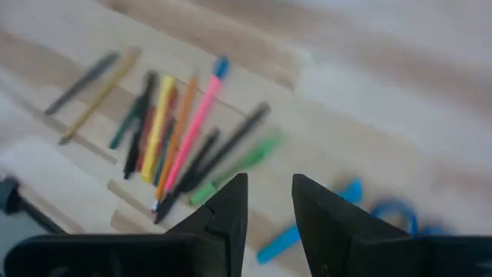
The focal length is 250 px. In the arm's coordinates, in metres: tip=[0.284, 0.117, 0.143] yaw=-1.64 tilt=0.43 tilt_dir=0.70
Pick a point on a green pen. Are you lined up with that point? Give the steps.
Green pen: at (262, 149)
Where the gripper would land: (303, 149)
Error right in the image ≈ -0.043 m
Error up in the image ≈ 0.000 m
Image right, in the arm's axes = (cos(yaw), sin(yaw)) = (cos(-1.64), sin(-1.64)) = (-0.069, -0.998)
Image up, in the arm's axes = (-sin(yaw), cos(yaw)) = (0.998, -0.069)
Move = error right * image right + error up * image up = -0.043 * (-0.069, -0.998) + 0.000 * (0.998, -0.069) = (0.003, 0.043) m
Target = tip + move = (0.284, 0.117) + (0.003, 0.043) = (0.287, 0.160) m
Distance to move = sqrt(0.003^2 + 0.043^2) = 0.043 m
Lined up (within 0.02 m)? 0.043 >= 0.02, so no
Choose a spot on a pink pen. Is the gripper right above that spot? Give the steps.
Pink pen: at (223, 61)
Where the gripper would land: (303, 149)
Error right in the image ≈ -0.091 m
Error up in the image ≈ 0.098 m
Image right, in the arm's axes = (cos(yaw), sin(yaw)) = (cos(-1.64), sin(-1.64)) = (-0.069, -0.998)
Image up, in the arm's axes = (-sin(yaw), cos(yaw)) = (0.998, -0.069)
Move = error right * image right + error up * image up = -0.091 * (-0.069, -0.998) + 0.098 * (0.998, -0.069) = (0.104, 0.084) m
Target = tip + move = (0.284, 0.117) + (0.104, 0.084) = (0.388, 0.201) m
Distance to move = sqrt(0.104^2 + 0.084^2) = 0.134 m
Lined up (within 0.02 m)? 0.134 >= 0.02, so no
